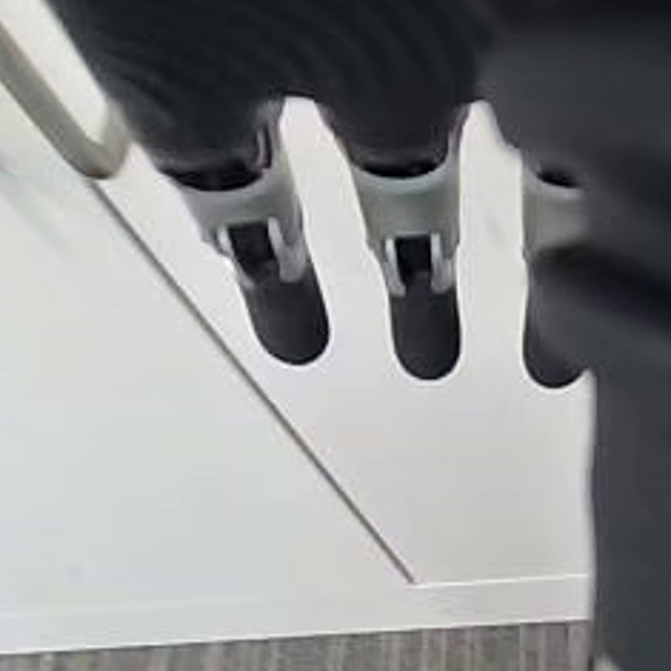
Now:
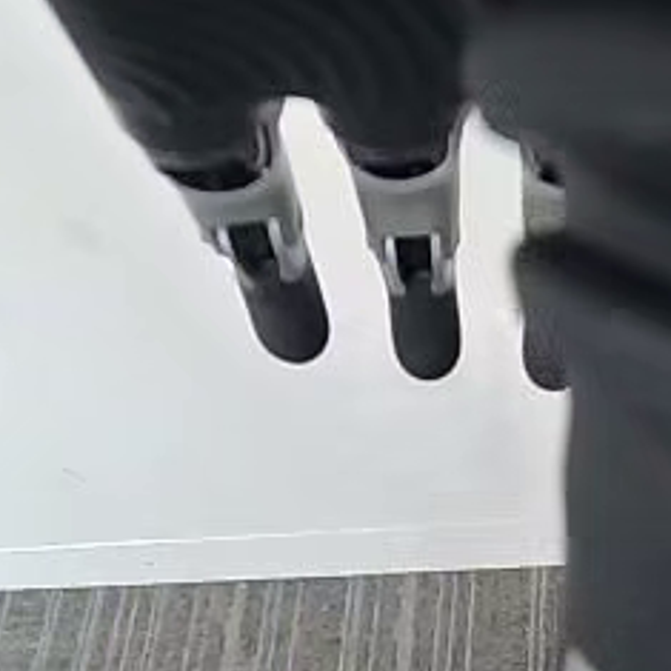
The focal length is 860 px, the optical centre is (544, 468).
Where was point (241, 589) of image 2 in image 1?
[46, 663]
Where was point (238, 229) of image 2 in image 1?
on the gripper
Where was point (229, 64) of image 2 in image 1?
on the gripper
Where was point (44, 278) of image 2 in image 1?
out of view
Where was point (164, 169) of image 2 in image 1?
on the gripper
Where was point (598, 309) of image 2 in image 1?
on the gripper
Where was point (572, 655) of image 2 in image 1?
on the gripper
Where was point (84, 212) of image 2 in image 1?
out of view
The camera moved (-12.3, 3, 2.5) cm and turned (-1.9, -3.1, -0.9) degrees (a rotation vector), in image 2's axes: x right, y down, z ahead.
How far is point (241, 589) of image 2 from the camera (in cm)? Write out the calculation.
In image 1: (46, 663)
Lens distortion: small
With the camera's turn undone = (46, 663) rotated by (1.9, 3.1, 0.9) degrees = (107, 621)
Disparity in x = 107 − 241 = -134 px
Pixels from centre = 107 − 544 = -437 px
Depth = (focal length × move right − pixels from centre × move ahead) ÷ disparity = (860 × (-12.3) − (-437) × 2.5) ÷ (-134) = (-10578 − (-1092.5)) ÷ (-134) = -9485.5 ÷ (-134) = 70.8 cm
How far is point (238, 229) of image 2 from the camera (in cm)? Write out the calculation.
In image 1: it moves with the camera, so can't triangulate
Estimated depth ≈ 14.3 cm
